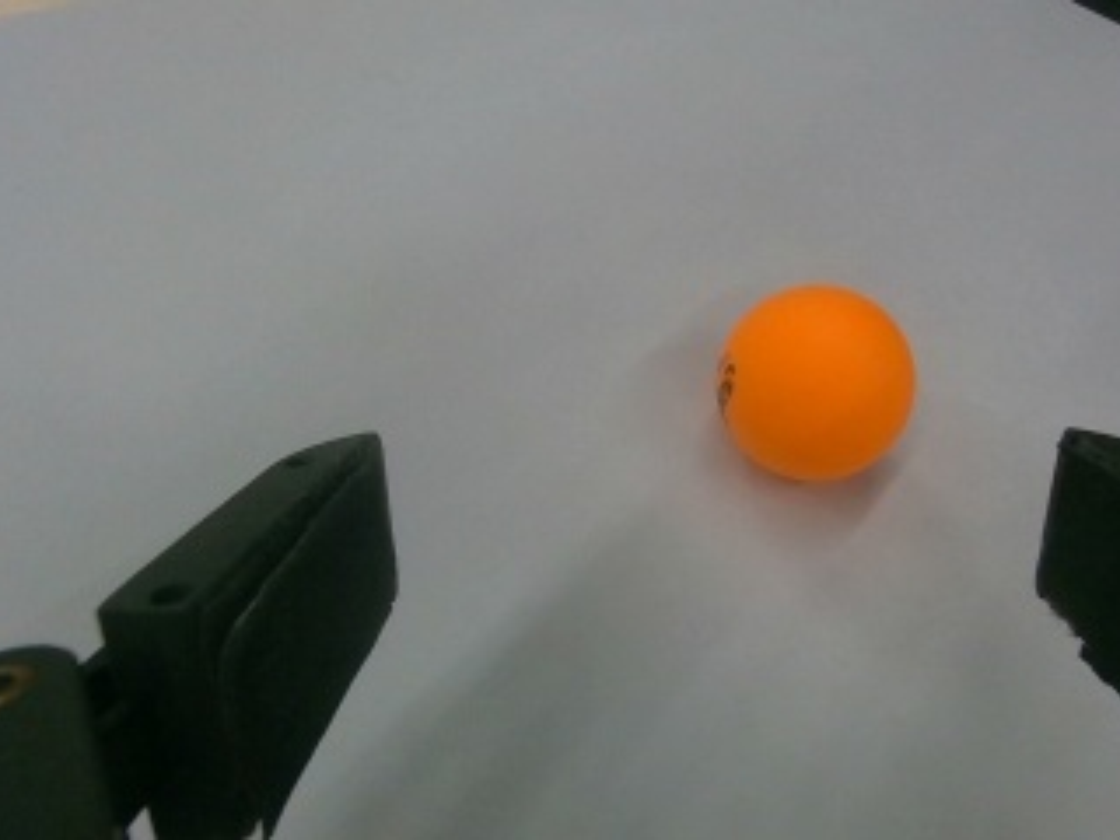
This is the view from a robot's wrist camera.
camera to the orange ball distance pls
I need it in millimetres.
about 141 mm

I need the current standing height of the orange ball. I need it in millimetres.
about 39 mm

